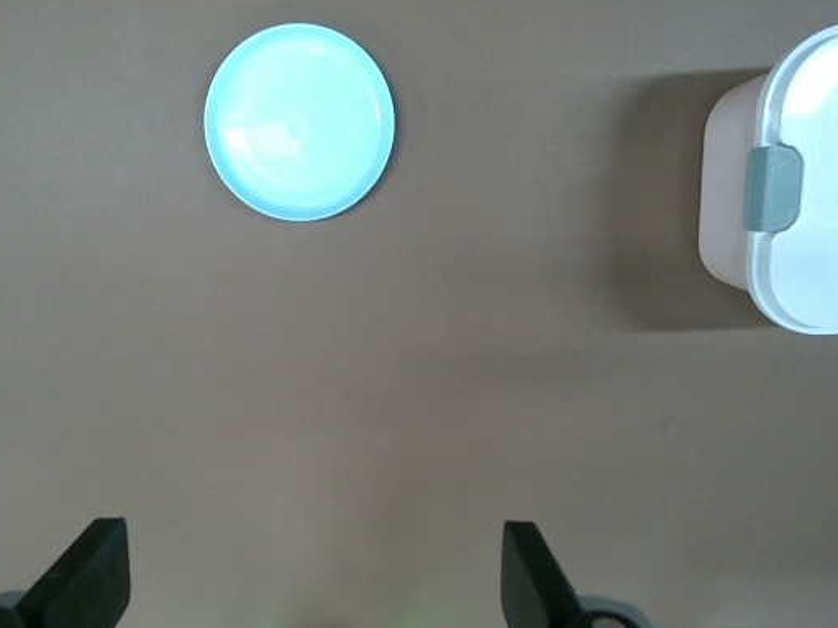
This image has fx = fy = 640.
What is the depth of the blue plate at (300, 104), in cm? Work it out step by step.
Actual size ≈ 18.6 cm
Edges: (298, 23), (298, 220)
Size in the image = 220 - 23 = 197 px
Depth = focal length · actual size / size in the image = 640 · 18.6 / 197 = 60.4 cm
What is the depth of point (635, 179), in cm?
63.6
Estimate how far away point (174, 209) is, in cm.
65.2
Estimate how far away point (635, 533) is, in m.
0.713
